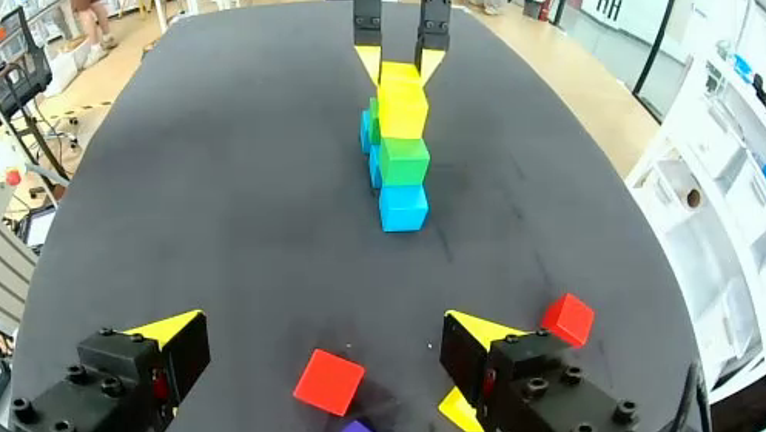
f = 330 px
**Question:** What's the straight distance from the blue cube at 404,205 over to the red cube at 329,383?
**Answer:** 135 millimetres

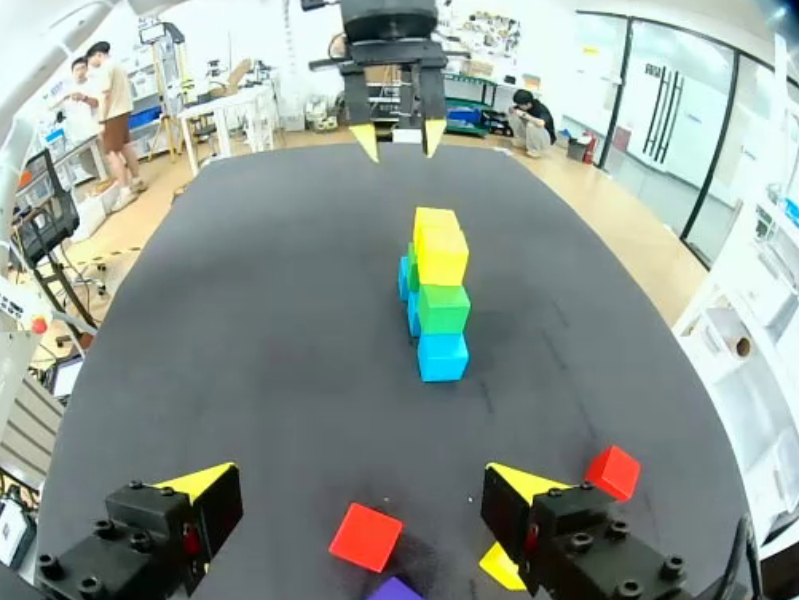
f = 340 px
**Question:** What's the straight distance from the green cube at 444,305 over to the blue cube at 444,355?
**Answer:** 36 millimetres

